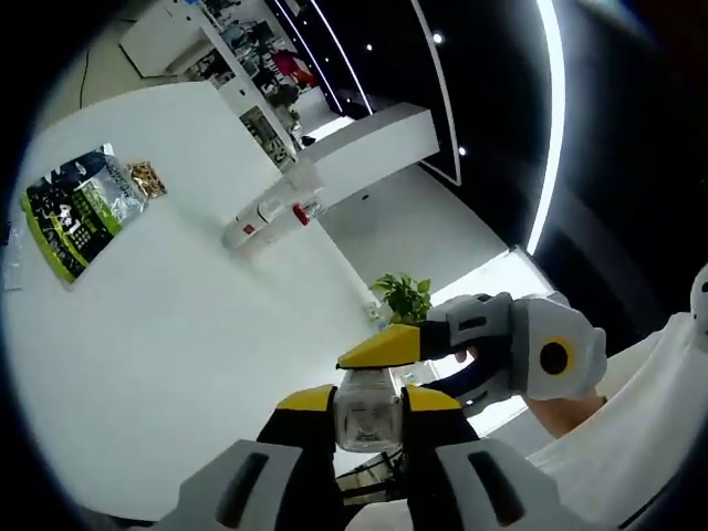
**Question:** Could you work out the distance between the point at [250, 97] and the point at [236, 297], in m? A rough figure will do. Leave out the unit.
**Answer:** 2.20

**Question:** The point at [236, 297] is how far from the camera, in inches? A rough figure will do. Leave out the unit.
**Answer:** 12

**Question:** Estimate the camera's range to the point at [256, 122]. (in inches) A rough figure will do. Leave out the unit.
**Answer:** 99

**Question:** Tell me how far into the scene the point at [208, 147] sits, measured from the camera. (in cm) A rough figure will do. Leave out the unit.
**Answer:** 38

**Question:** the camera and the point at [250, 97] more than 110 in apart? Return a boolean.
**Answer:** false

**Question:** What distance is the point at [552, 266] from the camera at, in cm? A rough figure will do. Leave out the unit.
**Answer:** 223

